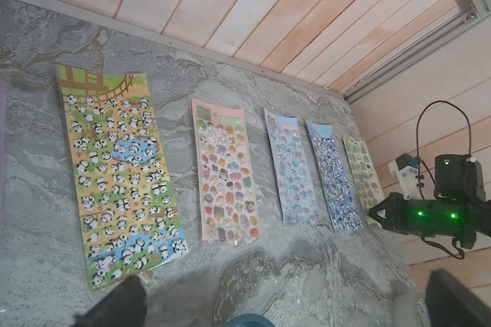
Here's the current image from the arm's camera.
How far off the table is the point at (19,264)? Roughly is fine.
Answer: 0 cm.
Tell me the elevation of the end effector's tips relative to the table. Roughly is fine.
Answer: 25 cm.
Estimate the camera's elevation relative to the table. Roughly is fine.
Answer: 33 cm.
